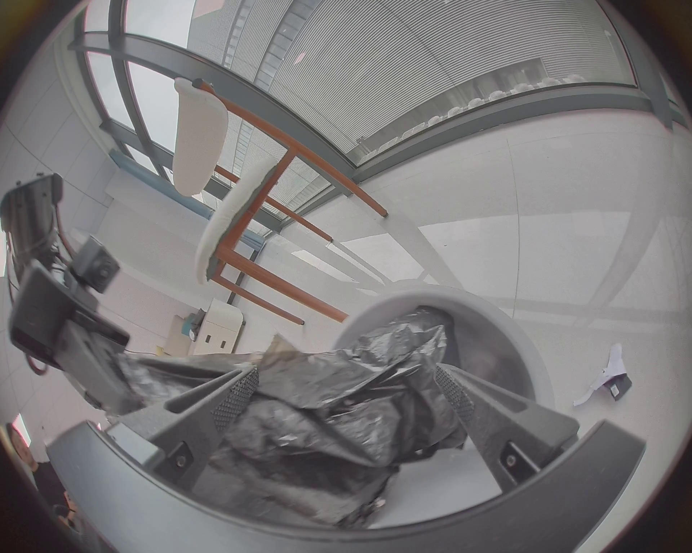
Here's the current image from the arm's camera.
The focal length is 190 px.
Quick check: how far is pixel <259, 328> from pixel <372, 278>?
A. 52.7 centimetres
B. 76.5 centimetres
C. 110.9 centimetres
C. 110.9 centimetres
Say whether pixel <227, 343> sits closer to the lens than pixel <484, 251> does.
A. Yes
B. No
B. No
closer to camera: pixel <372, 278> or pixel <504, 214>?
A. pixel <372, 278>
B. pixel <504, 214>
B. pixel <504, 214>
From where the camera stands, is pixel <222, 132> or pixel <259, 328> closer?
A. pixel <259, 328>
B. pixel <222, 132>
B. pixel <222, 132>
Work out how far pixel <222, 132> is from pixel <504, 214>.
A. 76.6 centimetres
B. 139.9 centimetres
A. 76.6 centimetres
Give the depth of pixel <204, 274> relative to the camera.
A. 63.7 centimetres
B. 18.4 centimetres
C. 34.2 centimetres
C. 34.2 centimetres
